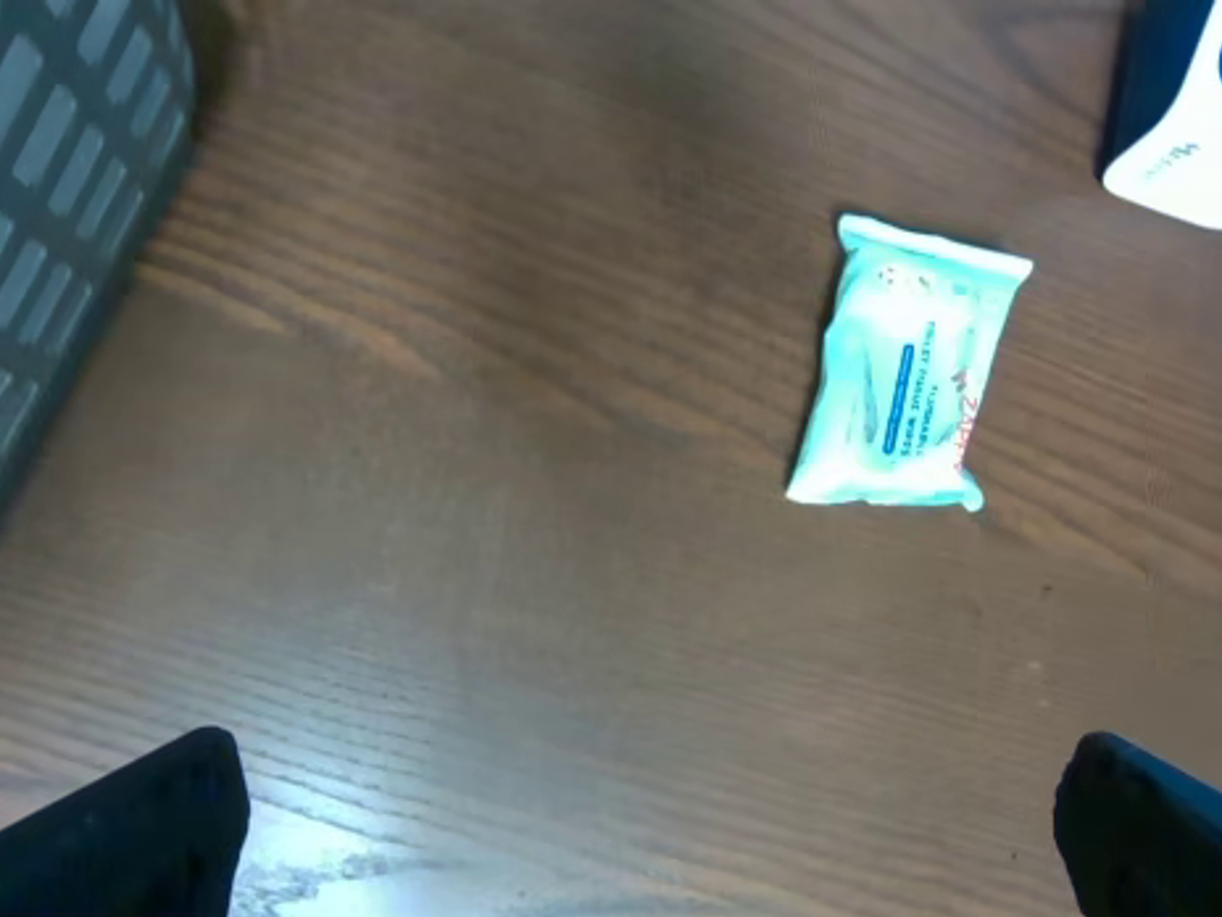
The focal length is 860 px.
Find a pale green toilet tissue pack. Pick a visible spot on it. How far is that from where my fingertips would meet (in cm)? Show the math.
Where the fingertips would meet: at (636, 779), depth ≈ 9.5 cm
Pale green toilet tissue pack: at (930, 288), depth ≈ 36.6 cm
Forward = object depth − fingertip depth = 36.6 − 9.5 = 27.1 cm
Right of the fingertips ≈ 12.3 cm
Down from the fingertips ≈ -11.4 cm
Straight-line distance = √(forward² + right² + down²) = √(27.1² + 12.3² + (-11.4)²) = 31.9 cm
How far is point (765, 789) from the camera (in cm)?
36.7
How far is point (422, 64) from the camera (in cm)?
35.9
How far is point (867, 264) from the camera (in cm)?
36.8
